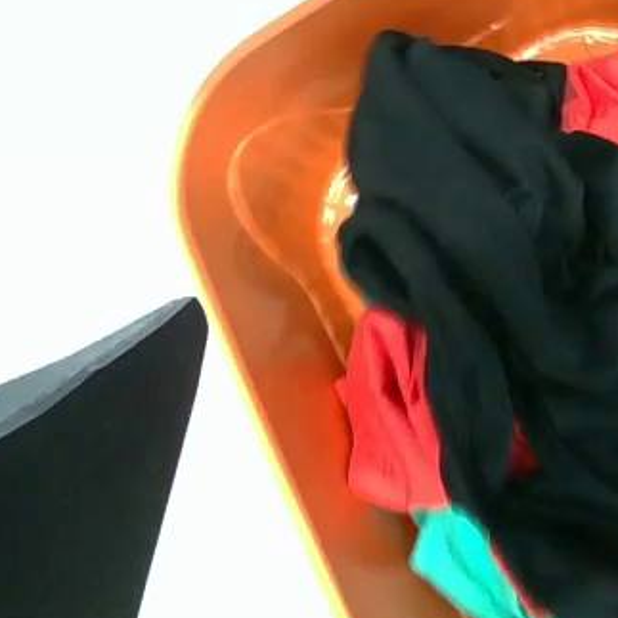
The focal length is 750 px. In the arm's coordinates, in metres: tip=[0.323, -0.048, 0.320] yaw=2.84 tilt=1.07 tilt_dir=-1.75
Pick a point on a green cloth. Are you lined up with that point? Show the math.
Green cloth: pixel (452, 553)
Going straight down, the gripper lands at: (504, 334)
Error right in the picture ≈ -0.035 m
Error up in the picture ≈ -0.096 m
Picture right, in the arm's axes = (cos(yaw), sin(yaw)) = (cos(2.84), sin(2.84)) = (-0.955, 0.297)
Picture up, in the arm's axes = (-sin(yaw), cos(yaw)) = (-0.297, -0.955)
Move = error right × picture right + error up × picture up = -0.035 × (-0.955, 0.297) + (-0.096) × (-0.297, -0.955) = (0.062, 0.081) m
Target = tip + move = (0.323, -0.048) + (0.062, 0.081) = (0.385, 0.033) m
Distance to move = √(0.062² + 0.081²) = 0.102 m
Lined up (within 0.02 m)? 0.102 ≥ 0.02, so no
